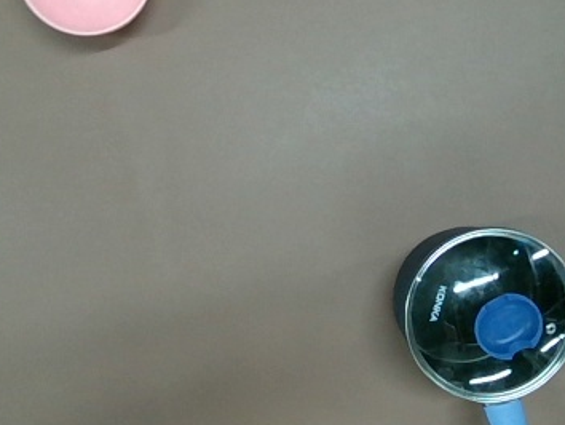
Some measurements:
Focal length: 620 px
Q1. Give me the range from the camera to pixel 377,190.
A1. 67.5 centimeters

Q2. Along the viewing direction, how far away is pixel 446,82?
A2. 67.0 centimeters

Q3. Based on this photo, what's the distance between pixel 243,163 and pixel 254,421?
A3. 28.7 centimeters

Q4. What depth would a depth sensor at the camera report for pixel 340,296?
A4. 68.0 centimeters

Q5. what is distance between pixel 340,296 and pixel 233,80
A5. 26.1 centimeters

